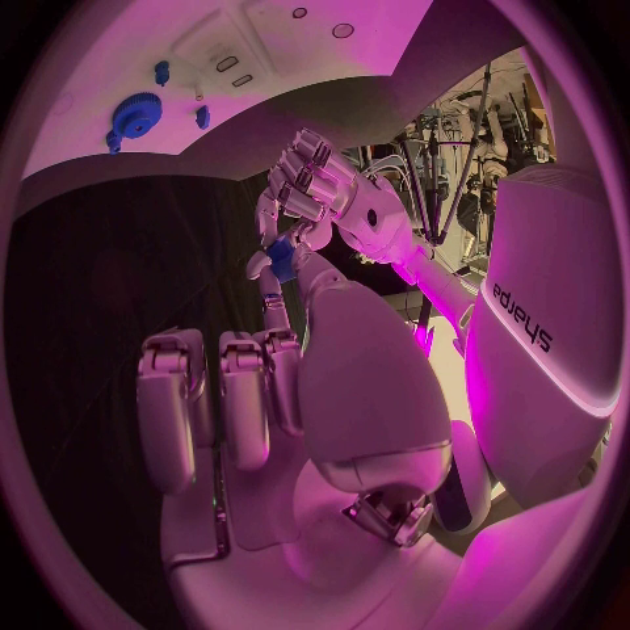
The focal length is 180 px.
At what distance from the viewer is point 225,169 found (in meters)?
0.450

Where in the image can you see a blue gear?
(131, 116)

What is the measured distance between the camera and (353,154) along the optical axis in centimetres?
150.9

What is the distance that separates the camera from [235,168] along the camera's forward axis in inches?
18.90

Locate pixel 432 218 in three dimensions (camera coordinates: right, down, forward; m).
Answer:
(0.480, -0.303, 0.564)

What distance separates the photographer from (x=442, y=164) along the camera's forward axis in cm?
96.0

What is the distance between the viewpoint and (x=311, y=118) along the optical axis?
29.0 centimetres

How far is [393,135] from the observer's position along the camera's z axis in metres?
0.421

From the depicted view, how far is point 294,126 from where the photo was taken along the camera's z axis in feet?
1.022

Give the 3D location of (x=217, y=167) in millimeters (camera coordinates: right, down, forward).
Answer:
(-272, -341, 402)

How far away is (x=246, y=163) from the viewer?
466 millimetres
